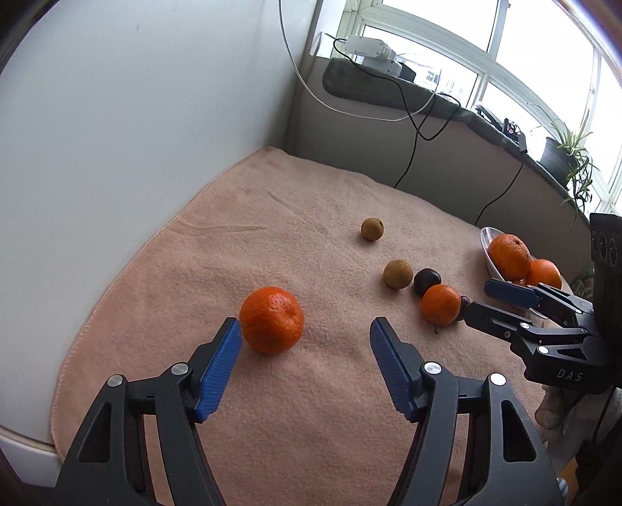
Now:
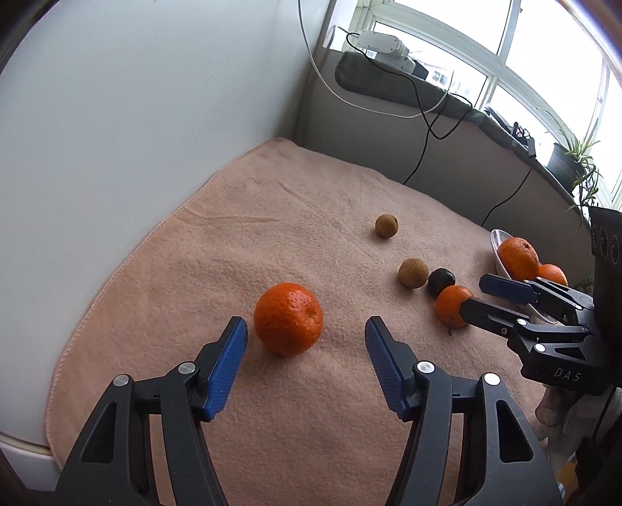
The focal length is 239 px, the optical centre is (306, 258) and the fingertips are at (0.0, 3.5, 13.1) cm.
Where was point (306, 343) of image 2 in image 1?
[286, 342]
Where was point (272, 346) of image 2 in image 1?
[256, 345]
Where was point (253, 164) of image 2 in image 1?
[243, 174]
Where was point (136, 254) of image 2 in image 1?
[133, 264]
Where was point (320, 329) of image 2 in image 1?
[301, 329]
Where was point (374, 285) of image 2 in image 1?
[358, 287]
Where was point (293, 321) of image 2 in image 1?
[273, 322]
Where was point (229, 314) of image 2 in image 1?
[219, 317]
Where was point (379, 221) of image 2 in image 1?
[365, 225]
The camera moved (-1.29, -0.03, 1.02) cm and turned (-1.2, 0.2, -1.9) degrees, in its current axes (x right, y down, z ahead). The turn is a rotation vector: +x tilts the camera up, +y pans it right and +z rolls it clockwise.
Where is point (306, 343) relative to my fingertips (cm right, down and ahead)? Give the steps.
Same point in image 1: (286, 342)
Lens distortion: small
With the camera's turn undone = (286, 342) rotated by (1.2, -0.2, 1.9) degrees = (283, 336)
Disparity in x = 283 - 306 = -23 px
Pixels from centre = 283 - 306 = -23 px
Depth = (focal length · move right - pixels from centre · move ahead) / disparity = (239 · (-1.29) - (-23) · 1.02) / (-23) = (-308.31 - (-23.46)) / (-23) = -284.85 / (-23) = 12.4 cm
Right of the camera = (x - centre x) · depth / focal length = (306 - 306) · 12.4 / 239 = 0.0 cm
Down from the camera = (y - centre y) · depth / focal length = (343 - 258) · 12.4 / 239 = 4.4 cm
From the fingertips = (right, down, depth) - fingertips = (0.0, 4.4, 12.4) - (0.0, 3.5, 13.1) = (0.0, 0.9, -0.7) cm
Would the fingertips close on that exact spot? yes
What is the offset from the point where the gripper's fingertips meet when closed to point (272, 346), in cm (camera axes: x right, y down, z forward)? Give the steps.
Same point in image 1: (256, 345)
Lens distortion: too large to triangulate
Depth ≈ 12.0 cm
Right of the camera ≈ -1.8 cm
Down from the camera ≈ 4.7 cm
From the fingertips = (right, down, depth) - fingertips = (-1.8, 4.7, 12.0) - (0.0, 3.5, 13.1) = (-1.8, 1.2, -1.1) cm
Would the fingertips close on that exact spot? yes
